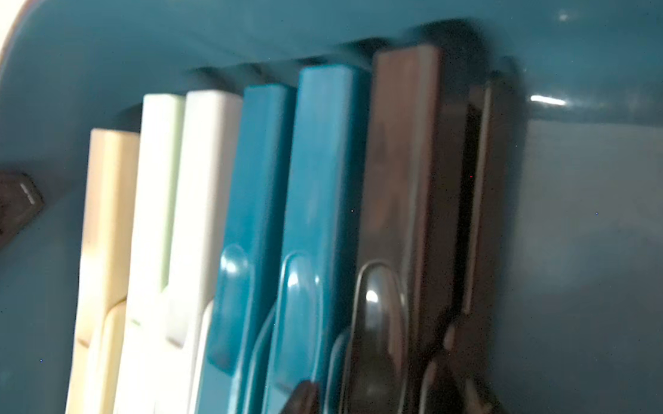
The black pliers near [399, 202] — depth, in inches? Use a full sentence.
The estimated depth of the black pliers near [399, 202] from the camera is 3.7 in.
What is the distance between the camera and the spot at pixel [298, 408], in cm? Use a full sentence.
The spot at pixel [298, 408] has a depth from the camera of 8.7 cm.
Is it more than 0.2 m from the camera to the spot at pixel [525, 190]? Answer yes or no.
No.
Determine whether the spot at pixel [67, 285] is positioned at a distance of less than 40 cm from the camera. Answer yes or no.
Yes.
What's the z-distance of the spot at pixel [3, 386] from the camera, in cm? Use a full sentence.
The distance between the lens and the spot at pixel [3, 386] is 18.9 cm.
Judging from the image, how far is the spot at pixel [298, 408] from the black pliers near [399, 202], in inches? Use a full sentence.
The distance of the spot at pixel [298, 408] from the black pliers near [399, 202] is about 1.8 in.
